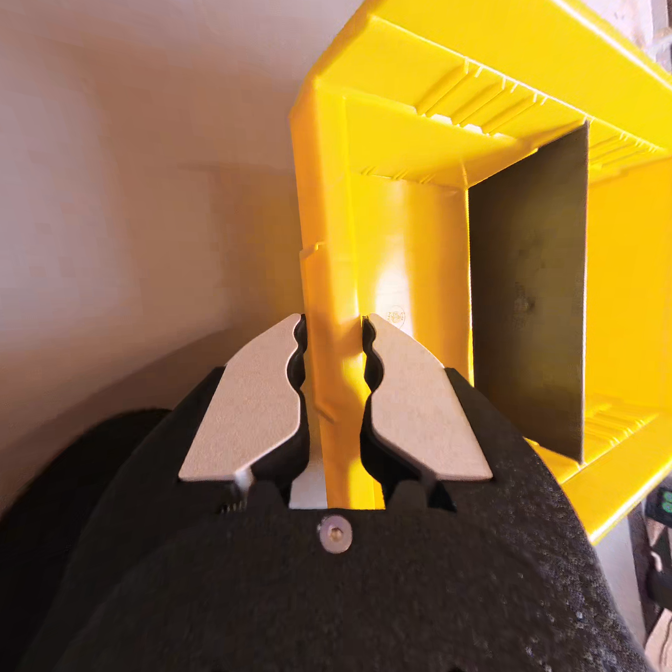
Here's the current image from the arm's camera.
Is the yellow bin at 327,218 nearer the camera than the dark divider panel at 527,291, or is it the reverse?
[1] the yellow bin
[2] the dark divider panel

[1]

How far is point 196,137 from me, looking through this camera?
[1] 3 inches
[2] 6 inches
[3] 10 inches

[2]

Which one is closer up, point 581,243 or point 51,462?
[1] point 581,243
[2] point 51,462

[2]

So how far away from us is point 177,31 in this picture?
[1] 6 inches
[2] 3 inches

[1]

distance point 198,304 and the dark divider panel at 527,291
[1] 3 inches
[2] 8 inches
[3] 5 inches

[2]

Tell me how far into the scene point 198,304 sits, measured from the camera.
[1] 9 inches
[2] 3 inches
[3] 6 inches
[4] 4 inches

[3]

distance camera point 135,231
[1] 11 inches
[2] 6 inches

[2]

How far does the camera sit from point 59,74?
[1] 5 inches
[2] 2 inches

[1]

